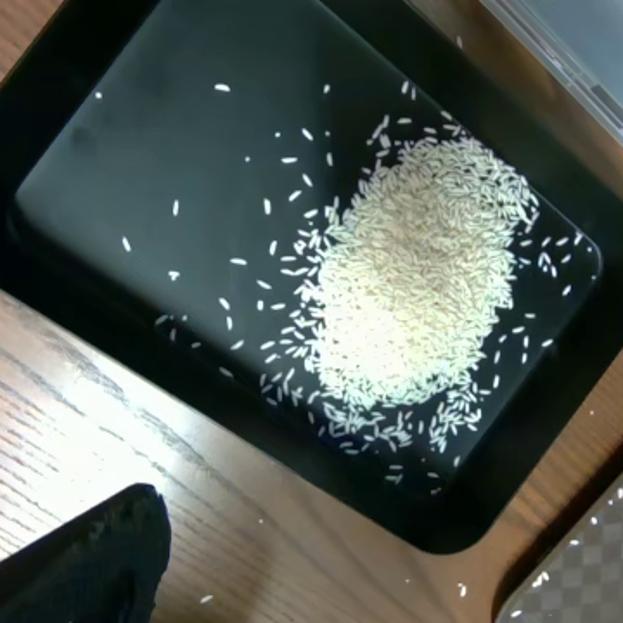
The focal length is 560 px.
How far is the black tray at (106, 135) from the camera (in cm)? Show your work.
Physical span ~ 27.5 cm
Opposite edges: (36, 41), (590, 388)
Span in pixels = sqrt((590 - 36)**2 + (388 - 41)**2) = 654 px
Distance from the camera = focal length * physical span / span in pixels = 560 * 27.5 / 654 = 23.5 cm
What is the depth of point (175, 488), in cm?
27.7
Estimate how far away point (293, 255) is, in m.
0.269
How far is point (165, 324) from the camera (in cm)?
26.2
